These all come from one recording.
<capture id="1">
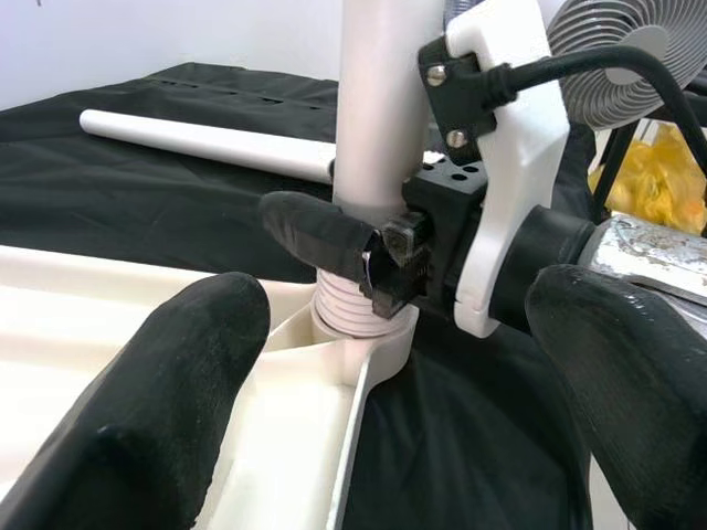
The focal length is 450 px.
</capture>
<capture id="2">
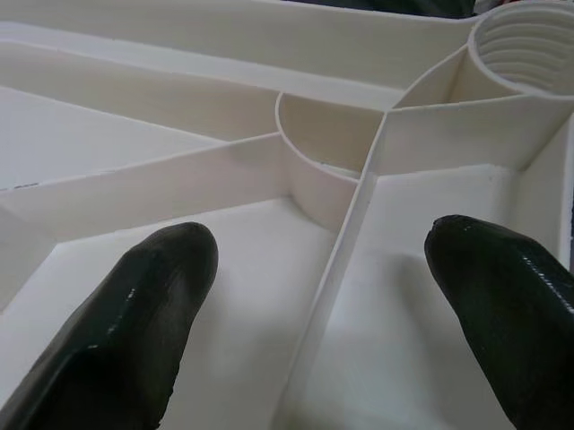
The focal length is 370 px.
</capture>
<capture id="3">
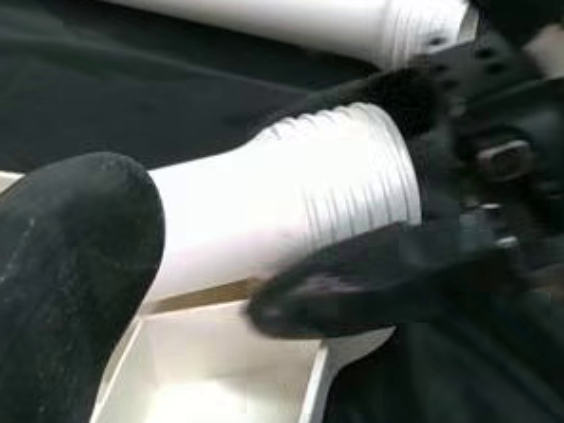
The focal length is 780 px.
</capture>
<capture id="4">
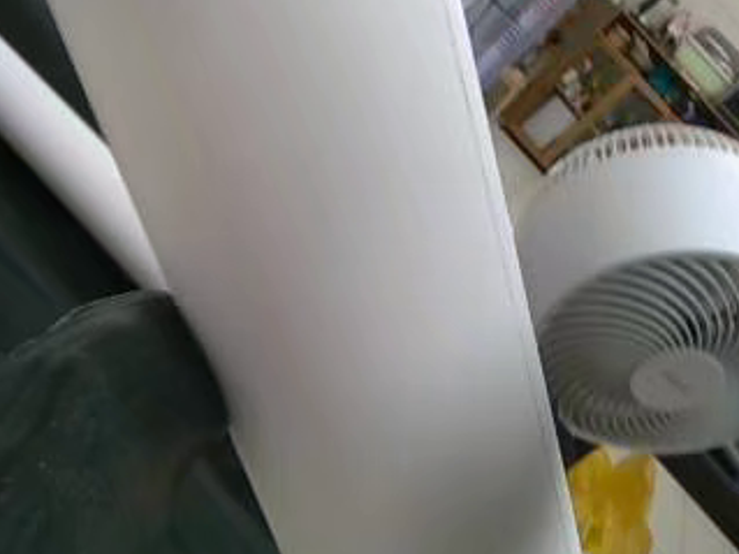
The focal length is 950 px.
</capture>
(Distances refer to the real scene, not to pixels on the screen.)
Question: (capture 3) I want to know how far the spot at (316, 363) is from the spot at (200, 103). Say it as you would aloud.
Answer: one hundred sixty-six millimetres

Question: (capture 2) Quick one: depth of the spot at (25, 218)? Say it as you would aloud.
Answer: one hundred forty-nine millimetres

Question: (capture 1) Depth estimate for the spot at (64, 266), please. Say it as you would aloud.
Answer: two hundred forty-three millimetres

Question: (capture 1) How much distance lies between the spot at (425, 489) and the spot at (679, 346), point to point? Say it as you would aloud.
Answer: one hundred forty millimetres

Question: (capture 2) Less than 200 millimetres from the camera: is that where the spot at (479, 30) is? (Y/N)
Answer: Y

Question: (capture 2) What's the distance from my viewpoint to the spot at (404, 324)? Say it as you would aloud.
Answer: one hundred seven millimetres

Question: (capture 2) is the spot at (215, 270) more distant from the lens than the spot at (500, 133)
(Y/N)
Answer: N

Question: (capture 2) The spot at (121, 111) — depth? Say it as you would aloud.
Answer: two hundred one millimetres

